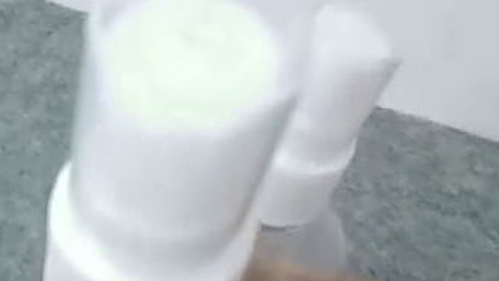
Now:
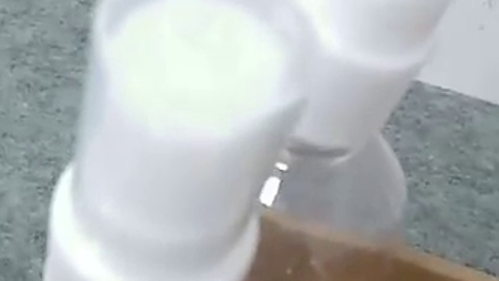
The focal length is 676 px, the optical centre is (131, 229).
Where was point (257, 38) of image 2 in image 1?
on the gripper
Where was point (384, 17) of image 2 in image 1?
[310, 144]
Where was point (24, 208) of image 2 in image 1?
[41, 239]
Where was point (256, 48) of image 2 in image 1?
on the gripper
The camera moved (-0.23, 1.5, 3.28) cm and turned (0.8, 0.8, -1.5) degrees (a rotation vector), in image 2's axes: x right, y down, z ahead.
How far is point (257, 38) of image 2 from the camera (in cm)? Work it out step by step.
Match in image 1: it moves with the camera, so can't triangulate
Depth by eye ≈ 6.4 cm
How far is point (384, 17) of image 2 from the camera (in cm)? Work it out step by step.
Match in image 1: (310, 144)
Lens distortion: small
Corrected for the turn = (310, 144) rotated by (-0.8, -0.8, 1.5) degrees = (302, 158)
Shift in y = 158 − 17 = 141 px
Pixels from centre = 158 − 229 = -71 px
Depth = (focal length × move down − pixels from centre × move ahead) / shift = (676 × 1.5 − (-71) × 3.28) / 141 = (1014 − (-232.88)) / 141 = 1246.88 / 141 = 8.8 cm
